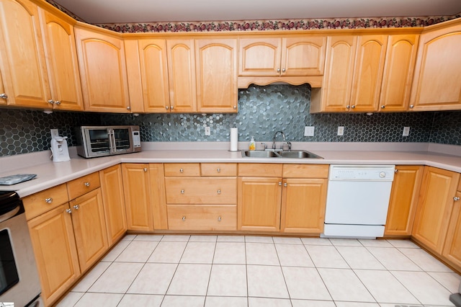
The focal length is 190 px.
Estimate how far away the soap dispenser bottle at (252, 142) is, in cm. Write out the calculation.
Edges: (253, 136), (251, 150)
True size ~ 17.6 cm
Size in pixels = sqrt((253 - 251)**2 + (150 - 136)**2) = 14 px
Distance from the camera = focal length * true size / size in pixels = 190 * 17.6 / 14 = 238.9 cm
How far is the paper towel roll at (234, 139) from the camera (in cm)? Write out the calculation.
Edges: (234, 127), (233, 151)
True size ~ 29.0 cm
Size in pixels = sqrt((234 - 233)**2 + (151 - 127)**2) = 24 px
Distance from the camera = focal length * true size / size in pixels = 190 * 29.0 / 24 = 229.6 cm
